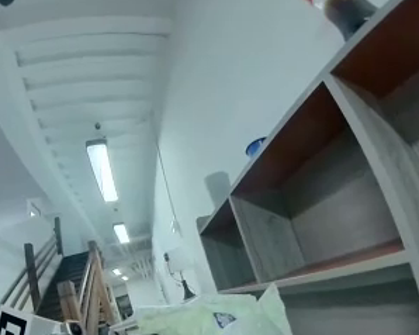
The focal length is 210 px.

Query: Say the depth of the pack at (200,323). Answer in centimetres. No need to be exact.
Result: 15
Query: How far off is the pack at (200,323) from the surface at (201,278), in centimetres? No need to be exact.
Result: 126
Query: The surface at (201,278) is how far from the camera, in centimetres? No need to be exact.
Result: 127
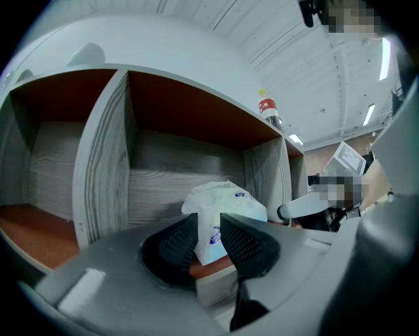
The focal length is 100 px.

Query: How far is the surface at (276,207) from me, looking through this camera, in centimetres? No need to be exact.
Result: 20
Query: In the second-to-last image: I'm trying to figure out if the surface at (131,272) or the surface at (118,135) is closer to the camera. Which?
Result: surface at (118,135)
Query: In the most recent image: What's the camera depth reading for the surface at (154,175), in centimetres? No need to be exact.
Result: 18
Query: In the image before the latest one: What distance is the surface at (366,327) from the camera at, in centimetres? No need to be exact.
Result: 24
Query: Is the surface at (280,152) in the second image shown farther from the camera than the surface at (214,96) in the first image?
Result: no
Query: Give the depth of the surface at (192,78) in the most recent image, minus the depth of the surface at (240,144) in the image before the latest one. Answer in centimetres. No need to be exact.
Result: -40
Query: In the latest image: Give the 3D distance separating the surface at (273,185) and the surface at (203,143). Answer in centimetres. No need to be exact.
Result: 20
